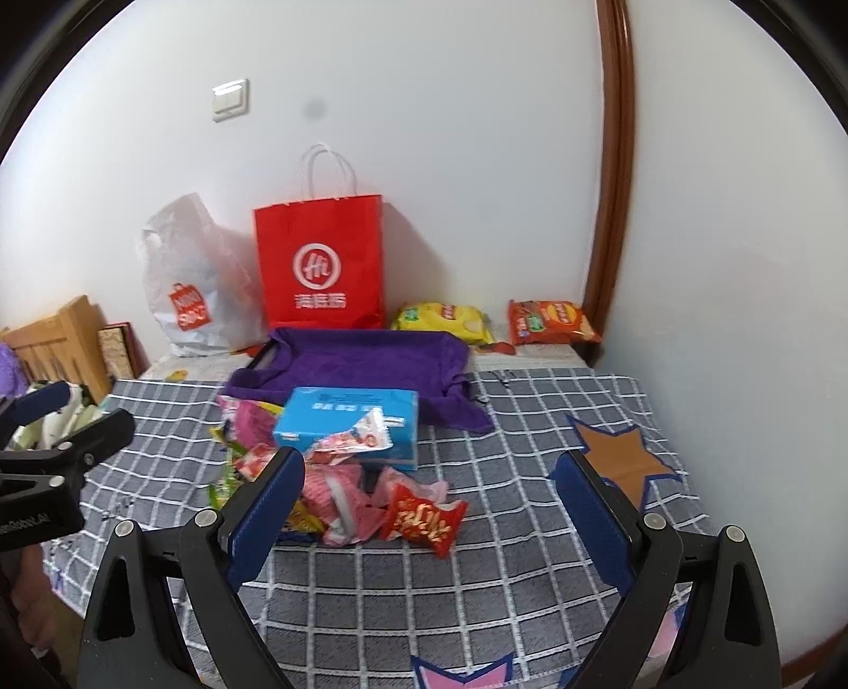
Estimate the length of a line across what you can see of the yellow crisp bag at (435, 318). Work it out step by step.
Real size ≈ 17.3 cm
Opposite edges: (399, 311), (487, 328)
Apparent size = √((487 − 399)² + (328 − 311)²) = 90 px
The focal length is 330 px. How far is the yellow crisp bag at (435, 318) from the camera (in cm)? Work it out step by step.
Depth = focal length × real size ÷ apparent size = 330 × 17.3 ÷ 90 = 63.4 cm
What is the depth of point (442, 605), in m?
0.22
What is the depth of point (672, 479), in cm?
31.2
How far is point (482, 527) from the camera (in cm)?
28.7
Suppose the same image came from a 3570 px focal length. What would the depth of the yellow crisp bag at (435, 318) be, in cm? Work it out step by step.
Depth = focal length × real size ÷ apparent size = 3570 × 17.3 ÷ 90 = 686.2 cm
